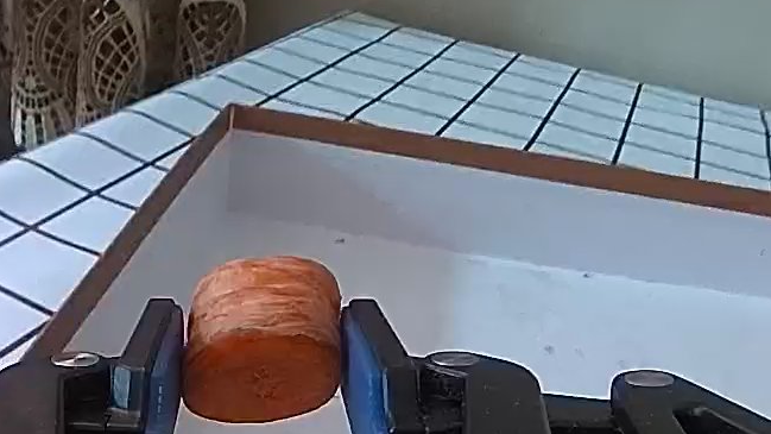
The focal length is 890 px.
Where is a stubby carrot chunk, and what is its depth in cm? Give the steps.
Position in the image: (265, 339)
Edges: (189, 338), (338, 342)
Apparent size = sqrt((338 - 189)^2 + (342 - 338)^2) = 149 px
Physical size ≈ 2.2 cm
Depth = focal length * physical size / apparent size = 890 * 2.2 / 149 = 13.1 cm
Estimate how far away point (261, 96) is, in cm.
48.8
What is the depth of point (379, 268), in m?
0.313
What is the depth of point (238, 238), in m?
0.321
